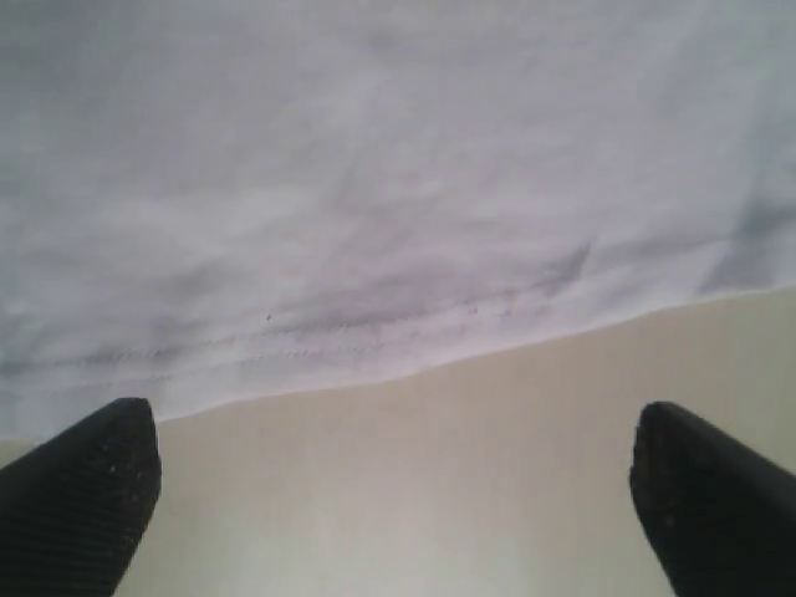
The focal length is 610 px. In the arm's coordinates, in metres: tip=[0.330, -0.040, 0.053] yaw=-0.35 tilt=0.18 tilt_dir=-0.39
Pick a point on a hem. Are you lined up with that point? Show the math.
Hem: at (311, 353)
Going straight down, the gripper lands at: (348, 293)
Error right in the picture ~ -0.011 m
Error up in the picture ~ -0.019 m
Picture right, in the arm's axes = (cos(yaw), sin(yaw)) = (cos(-0.35), sin(-0.35)) = (0.939, -0.343)
Picture up, in the arm's axes = (-sin(yaw), cos(yaw)) = (0.343, 0.939)
Move = error right * picture right + error up * picture up = -0.011 * (0.939, -0.343) + (-0.019) * (0.343, 0.939) = (-0.017, -0.014) m
Goal = tip + move = (0.330, -0.040) + (-0.017, -0.014) = (0.313, -0.054) m
Distance to move = sqrt((-0.017)**2 + (-0.014)**2) = 0.022 m
Lined up (within 0.02 m)? 0.022 >= 0.02, so no
